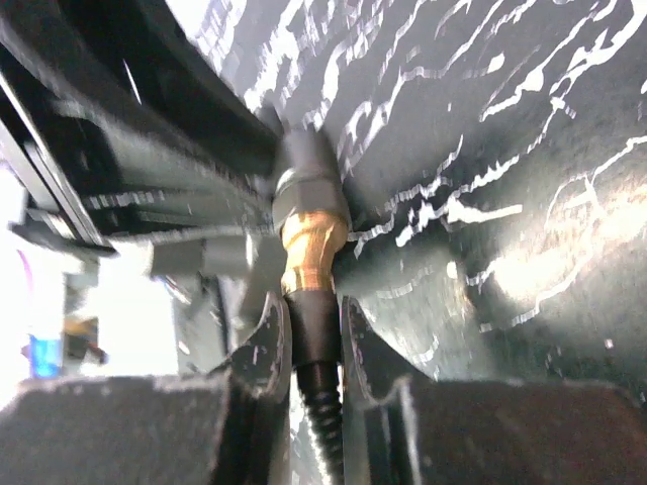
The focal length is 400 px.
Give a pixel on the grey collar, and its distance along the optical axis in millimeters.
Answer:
(307, 186), 150 millimeters

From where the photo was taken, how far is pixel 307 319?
12.2cm

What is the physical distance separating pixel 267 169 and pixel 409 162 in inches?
2.82

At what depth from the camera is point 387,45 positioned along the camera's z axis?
0.22 meters

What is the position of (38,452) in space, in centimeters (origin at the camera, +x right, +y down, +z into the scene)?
(-2.2, 1.6, 3.0)

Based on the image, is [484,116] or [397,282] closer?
[484,116]

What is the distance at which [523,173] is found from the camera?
153mm

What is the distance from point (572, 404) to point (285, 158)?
0.478 feet

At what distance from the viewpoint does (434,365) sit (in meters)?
0.18

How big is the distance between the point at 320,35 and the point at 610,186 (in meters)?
0.22

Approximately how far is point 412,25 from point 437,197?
97 mm

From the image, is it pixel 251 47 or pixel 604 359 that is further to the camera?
pixel 251 47

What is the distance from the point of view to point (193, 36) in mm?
533

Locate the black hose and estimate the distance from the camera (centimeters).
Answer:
(316,337), 11.8 centimeters

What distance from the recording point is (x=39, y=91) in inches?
5.00

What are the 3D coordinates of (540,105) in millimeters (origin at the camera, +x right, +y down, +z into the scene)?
(82, -54, 150)

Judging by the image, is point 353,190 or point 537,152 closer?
point 537,152

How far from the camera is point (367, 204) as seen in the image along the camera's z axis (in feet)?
0.73

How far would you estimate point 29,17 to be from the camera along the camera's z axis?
4.44 inches
